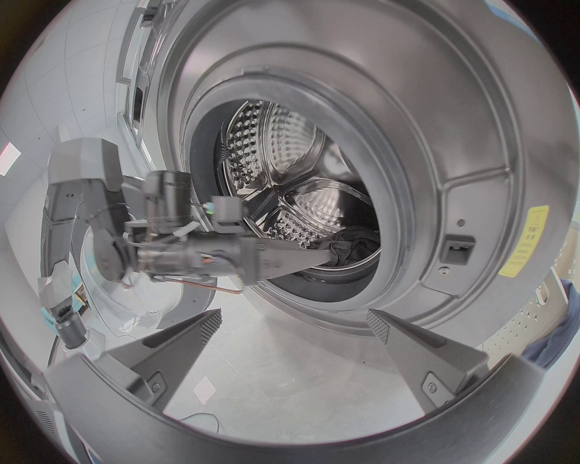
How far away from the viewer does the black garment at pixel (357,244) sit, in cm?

~32.2 cm

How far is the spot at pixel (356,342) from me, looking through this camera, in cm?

~24.2 cm

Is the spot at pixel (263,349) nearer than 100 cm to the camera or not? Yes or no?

Yes

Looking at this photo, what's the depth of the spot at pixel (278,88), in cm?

~7.3 cm

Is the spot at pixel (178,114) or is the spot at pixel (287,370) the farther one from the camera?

The spot at pixel (287,370)

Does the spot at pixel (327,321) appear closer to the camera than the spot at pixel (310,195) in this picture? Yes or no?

Yes

